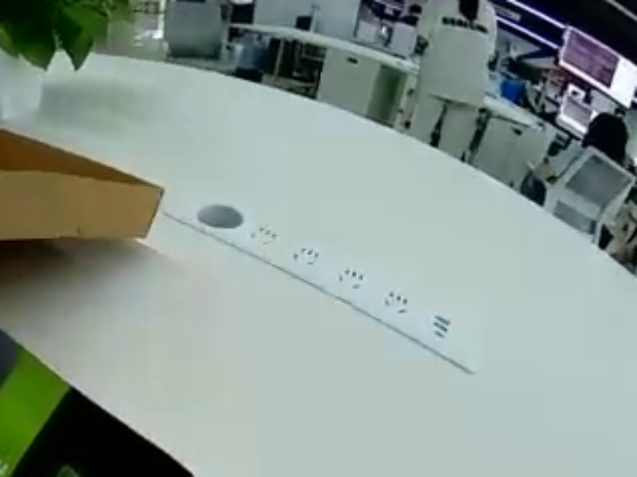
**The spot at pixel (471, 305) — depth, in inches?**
Around 15 in

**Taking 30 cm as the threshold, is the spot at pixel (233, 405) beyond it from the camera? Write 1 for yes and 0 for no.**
0

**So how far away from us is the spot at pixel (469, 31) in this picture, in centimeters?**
Around 220 cm

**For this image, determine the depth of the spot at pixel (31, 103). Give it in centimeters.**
Around 54 cm

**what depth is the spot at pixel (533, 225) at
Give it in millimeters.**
Around 657 mm

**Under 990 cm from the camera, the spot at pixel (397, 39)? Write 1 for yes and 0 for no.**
1

